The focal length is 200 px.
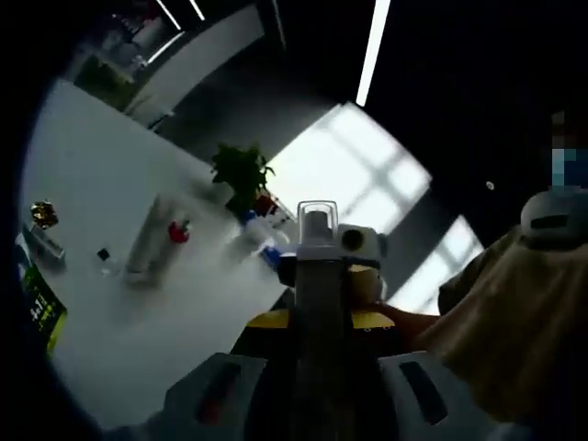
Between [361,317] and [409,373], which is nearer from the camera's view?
[409,373]

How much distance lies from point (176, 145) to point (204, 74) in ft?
4.037

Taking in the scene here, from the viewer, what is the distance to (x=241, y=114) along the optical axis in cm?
244.3

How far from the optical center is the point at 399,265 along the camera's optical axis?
7.672ft

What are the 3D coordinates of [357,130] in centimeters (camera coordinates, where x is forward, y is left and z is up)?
(249.6, -64.2, 137.3)

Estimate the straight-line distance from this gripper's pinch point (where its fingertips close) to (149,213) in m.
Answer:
0.246

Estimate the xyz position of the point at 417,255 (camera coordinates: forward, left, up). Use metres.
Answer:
(2.337, -1.407, -0.398)

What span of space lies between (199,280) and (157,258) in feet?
0.564

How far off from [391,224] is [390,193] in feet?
1.364

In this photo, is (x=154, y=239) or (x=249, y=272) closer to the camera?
(x=154, y=239)

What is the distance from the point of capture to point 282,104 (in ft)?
8.124

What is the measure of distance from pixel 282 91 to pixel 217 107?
3.522 ft

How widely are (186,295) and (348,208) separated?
2.250 metres

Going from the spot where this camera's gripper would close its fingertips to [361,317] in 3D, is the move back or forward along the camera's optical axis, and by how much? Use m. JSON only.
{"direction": "back", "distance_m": 0.032}

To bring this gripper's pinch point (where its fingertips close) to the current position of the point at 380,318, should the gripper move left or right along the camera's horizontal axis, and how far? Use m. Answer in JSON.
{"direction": "right", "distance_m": 0.038}

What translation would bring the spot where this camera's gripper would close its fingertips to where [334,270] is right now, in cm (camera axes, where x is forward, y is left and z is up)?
(-1.4, -1.5, 2.5)

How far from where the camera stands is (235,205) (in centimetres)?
111.7

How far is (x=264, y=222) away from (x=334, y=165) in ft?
6.160

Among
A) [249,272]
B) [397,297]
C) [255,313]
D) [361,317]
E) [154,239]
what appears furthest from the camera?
[397,297]

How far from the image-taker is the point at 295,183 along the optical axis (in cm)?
247.6

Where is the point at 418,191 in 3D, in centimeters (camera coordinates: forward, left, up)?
(240.1, -146.7, 48.2)

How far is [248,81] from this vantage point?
96.21 inches

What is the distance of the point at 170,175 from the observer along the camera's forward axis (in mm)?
675

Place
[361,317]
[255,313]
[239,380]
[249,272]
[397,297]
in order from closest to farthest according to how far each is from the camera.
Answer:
[239,380], [361,317], [255,313], [249,272], [397,297]

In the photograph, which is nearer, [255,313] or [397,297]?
[255,313]

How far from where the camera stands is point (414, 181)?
2414mm

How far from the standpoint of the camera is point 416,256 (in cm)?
233.7
